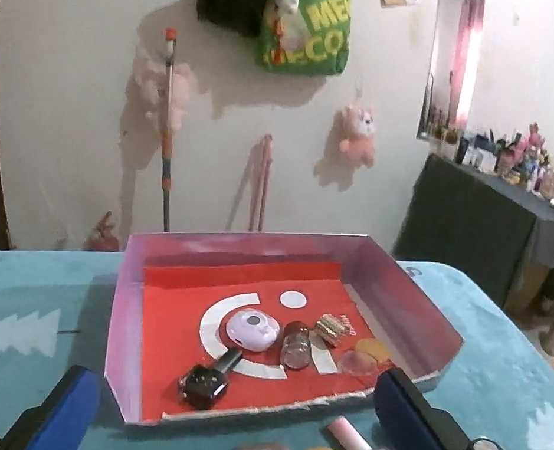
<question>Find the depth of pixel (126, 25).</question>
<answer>About 106.9cm.</answer>
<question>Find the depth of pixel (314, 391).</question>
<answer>About 31.2cm.</answer>
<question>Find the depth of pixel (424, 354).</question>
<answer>About 36.1cm.</answer>
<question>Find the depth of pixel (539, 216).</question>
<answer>About 100.9cm.</answer>
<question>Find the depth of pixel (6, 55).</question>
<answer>About 96.4cm.</answer>
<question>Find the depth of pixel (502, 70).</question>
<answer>About 150.2cm.</answer>
